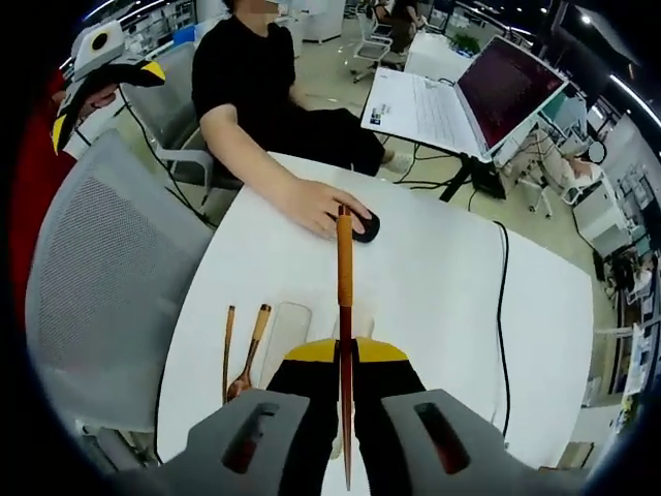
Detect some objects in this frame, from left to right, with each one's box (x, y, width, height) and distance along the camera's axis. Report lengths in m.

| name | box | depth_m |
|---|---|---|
| wooden spoon | [227, 304, 45, 97] | 0.244 |
| white laptop | [361, 36, 206, 126] | 0.413 |

